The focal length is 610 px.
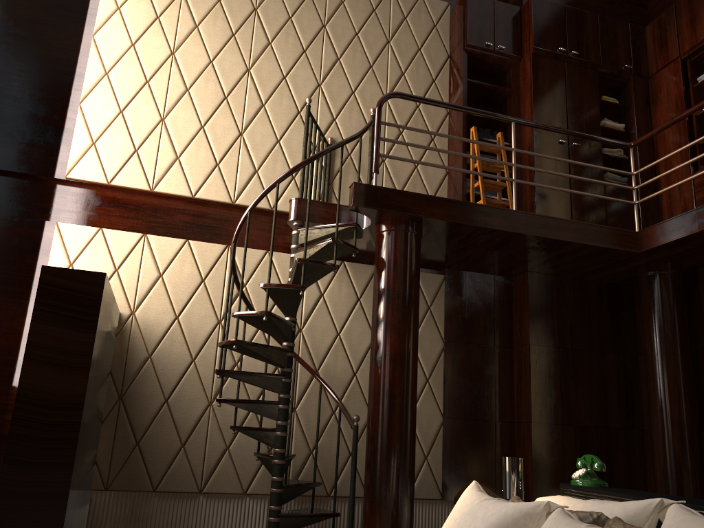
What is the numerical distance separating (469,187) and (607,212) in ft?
3.89

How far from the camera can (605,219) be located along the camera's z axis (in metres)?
5.19

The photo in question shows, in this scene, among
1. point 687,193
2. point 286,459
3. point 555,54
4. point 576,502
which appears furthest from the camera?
point 555,54

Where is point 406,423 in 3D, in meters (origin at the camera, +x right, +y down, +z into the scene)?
(0.33, 0.97, 3.71)

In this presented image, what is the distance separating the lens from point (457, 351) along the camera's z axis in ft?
16.3

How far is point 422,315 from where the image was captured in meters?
4.95

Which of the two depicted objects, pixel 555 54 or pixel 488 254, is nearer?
pixel 488 254

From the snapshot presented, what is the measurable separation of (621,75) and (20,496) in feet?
18.6

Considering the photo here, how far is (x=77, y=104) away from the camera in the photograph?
15.0 feet

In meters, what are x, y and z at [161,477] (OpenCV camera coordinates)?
(-1.28, 1.43, 4.09)

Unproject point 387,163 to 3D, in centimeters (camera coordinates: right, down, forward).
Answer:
(30, -85, 519)

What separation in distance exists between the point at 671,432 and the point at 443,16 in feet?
13.3

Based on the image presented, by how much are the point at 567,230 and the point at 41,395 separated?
341 centimetres

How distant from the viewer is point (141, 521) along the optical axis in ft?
13.1

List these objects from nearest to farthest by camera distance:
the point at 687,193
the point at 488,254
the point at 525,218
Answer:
the point at 525,218, the point at 488,254, the point at 687,193

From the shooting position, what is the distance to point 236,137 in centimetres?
485

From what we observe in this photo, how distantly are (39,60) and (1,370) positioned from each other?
7.51 feet

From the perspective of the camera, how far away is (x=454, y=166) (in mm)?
5262

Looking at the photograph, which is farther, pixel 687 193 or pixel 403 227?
pixel 687 193

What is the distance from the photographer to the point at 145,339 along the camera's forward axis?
427 centimetres

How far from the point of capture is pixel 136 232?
453 cm

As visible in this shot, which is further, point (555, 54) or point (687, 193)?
point (555, 54)

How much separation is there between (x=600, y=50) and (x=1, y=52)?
197 inches
